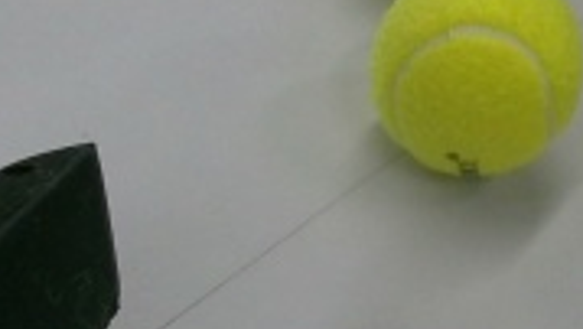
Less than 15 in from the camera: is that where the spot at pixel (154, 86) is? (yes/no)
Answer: yes
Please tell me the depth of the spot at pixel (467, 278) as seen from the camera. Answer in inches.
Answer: 8.2 in
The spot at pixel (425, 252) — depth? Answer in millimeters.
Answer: 215 mm
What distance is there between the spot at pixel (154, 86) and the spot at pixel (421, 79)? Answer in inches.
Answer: 4.0 in
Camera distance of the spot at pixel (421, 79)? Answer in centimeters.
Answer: 20.2 cm
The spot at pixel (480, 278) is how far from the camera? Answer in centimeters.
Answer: 20.9 cm
